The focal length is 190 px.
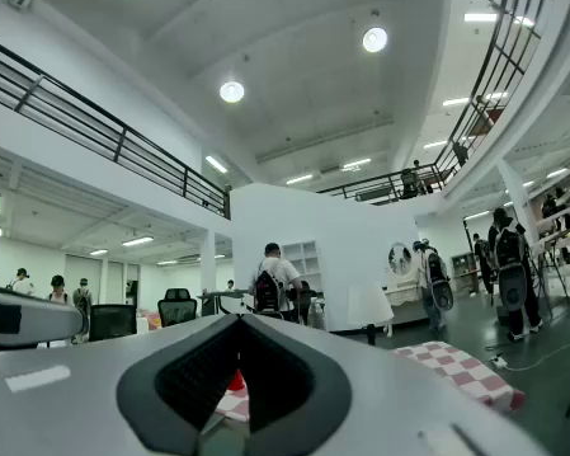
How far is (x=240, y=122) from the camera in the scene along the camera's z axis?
186.99 inches

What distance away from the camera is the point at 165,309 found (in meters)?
1.83

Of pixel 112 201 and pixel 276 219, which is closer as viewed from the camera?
pixel 112 201

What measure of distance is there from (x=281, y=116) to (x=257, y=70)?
1.53 metres

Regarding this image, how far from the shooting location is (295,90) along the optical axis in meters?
4.12

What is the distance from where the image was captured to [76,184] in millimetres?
1330

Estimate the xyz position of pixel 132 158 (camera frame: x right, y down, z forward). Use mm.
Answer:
(-2208, -1051, 2157)

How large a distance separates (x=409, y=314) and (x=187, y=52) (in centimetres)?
616.2

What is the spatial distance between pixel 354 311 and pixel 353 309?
0.47 inches

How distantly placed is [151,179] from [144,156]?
15.73 inches

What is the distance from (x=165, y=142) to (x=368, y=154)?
6742 millimetres

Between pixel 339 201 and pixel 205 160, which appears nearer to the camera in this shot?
pixel 339 201

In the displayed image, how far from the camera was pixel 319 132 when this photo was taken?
569.8 cm

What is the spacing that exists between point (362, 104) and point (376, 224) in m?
3.63

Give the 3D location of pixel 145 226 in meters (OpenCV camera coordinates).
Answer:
(-2.853, -0.009, 3.278)

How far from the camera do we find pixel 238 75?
342.4 centimetres

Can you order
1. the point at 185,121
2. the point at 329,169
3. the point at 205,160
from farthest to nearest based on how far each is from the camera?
the point at 329,169, the point at 205,160, the point at 185,121

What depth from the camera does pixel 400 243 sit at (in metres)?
3.23

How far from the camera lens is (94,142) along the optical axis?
1.60 meters

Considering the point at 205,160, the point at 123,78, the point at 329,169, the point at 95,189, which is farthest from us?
the point at 329,169

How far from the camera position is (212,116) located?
13.294 ft

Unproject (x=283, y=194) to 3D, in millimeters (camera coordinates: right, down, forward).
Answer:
(-17, -677, 3924)
